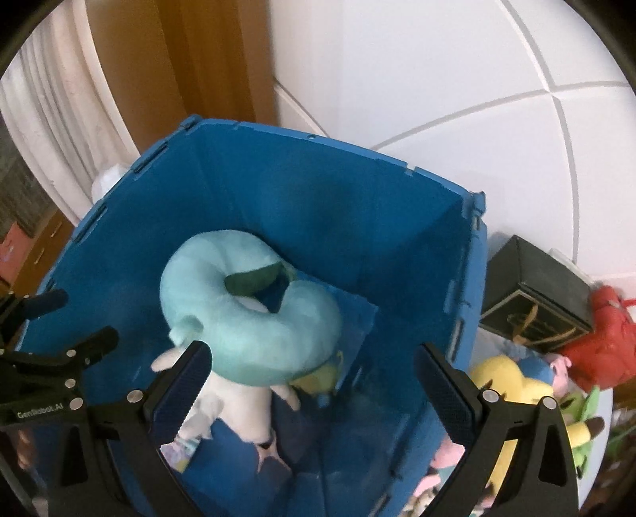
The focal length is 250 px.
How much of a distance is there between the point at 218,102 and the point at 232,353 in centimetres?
35.5

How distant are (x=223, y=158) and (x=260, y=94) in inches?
5.58

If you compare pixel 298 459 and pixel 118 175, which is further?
pixel 118 175

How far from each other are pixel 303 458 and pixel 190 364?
38.0cm

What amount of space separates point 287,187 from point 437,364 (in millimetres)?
274

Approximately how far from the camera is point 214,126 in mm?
271

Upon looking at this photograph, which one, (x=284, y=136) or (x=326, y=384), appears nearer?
(x=284, y=136)

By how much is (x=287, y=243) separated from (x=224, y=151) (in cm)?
18.8

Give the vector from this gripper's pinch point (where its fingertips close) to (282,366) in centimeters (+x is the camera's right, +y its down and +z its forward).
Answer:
(-3.6, 7.2, 13.7)

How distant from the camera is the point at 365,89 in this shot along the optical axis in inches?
11.30

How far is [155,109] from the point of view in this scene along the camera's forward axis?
0.978ft

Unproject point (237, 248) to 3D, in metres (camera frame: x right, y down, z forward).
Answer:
(-0.113, -0.036, 0.355)

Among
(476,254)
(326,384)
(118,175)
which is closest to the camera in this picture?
(476,254)

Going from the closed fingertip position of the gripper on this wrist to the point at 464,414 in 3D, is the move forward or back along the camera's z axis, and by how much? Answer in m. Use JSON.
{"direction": "back", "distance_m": 0.070}

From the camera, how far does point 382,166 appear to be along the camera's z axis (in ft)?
0.71

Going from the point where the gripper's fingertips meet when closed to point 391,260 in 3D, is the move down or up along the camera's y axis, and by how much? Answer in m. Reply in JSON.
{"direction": "up", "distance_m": 0.052}

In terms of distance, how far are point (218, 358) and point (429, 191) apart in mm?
285

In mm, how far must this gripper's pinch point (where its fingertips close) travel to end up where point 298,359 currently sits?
162

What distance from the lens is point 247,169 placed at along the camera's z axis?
30.4cm

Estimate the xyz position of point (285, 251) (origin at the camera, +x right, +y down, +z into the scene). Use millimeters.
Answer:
(-51, -38, 446)

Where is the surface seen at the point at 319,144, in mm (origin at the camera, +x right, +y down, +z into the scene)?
(7, -131, 229)

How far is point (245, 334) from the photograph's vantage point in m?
0.26

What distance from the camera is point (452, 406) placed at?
0.07 meters

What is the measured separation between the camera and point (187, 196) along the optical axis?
34.0 cm

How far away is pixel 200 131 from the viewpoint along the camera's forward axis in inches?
11.20

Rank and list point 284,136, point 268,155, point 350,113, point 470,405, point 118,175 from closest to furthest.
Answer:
point 470,405 < point 284,136 < point 268,155 < point 350,113 < point 118,175
